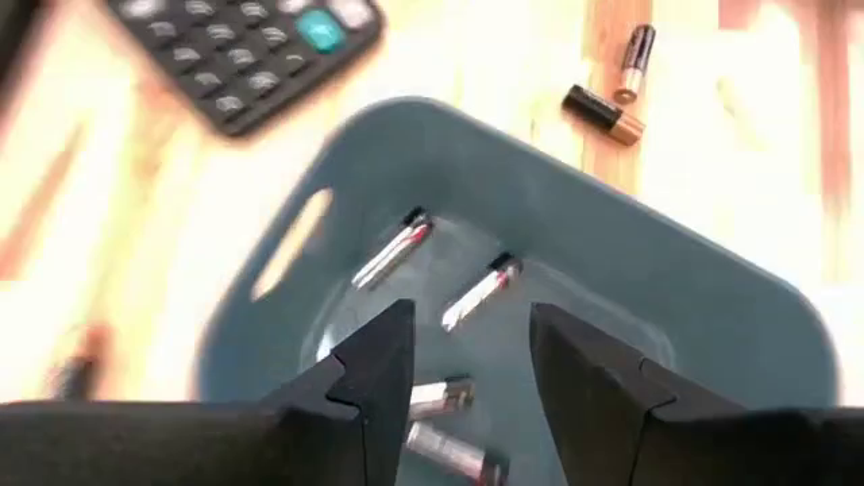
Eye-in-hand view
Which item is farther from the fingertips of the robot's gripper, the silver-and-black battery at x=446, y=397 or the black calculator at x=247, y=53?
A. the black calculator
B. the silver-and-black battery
A
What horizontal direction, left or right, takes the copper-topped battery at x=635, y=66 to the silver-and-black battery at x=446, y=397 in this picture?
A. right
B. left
B
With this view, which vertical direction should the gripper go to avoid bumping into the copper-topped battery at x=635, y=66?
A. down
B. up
A
